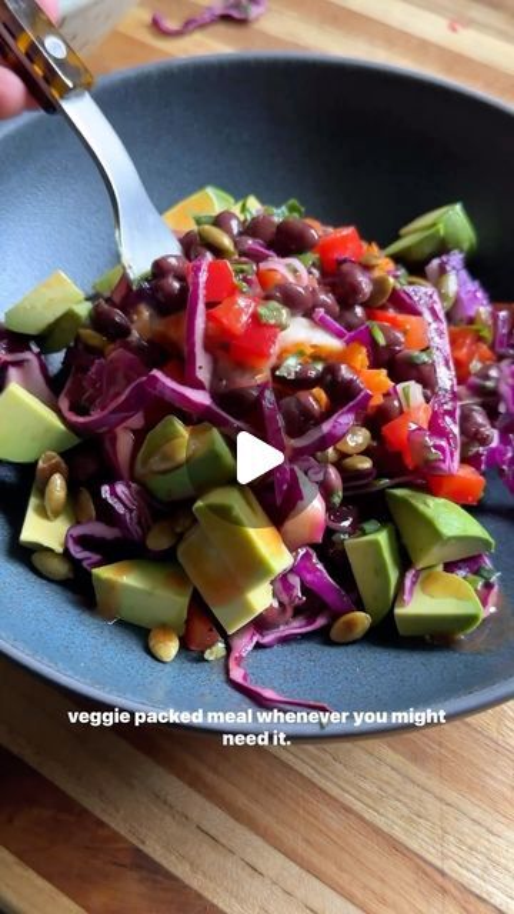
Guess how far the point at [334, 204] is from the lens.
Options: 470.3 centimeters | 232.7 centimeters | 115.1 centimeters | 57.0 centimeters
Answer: 57.0 centimeters
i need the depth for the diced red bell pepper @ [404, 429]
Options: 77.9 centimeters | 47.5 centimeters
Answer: 47.5 centimeters
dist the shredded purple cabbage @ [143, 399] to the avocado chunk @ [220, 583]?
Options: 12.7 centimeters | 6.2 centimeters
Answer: 6.2 centimeters
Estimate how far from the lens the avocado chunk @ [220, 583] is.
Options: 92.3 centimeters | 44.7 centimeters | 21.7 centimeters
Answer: 44.7 centimeters
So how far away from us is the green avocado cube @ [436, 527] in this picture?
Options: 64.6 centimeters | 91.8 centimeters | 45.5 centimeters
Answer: 45.5 centimeters
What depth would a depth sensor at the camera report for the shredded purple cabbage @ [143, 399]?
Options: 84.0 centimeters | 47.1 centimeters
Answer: 47.1 centimeters
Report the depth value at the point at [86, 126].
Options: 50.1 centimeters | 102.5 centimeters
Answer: 50.1 centimeters
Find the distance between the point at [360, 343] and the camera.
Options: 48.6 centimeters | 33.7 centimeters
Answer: 48.6 centimeters
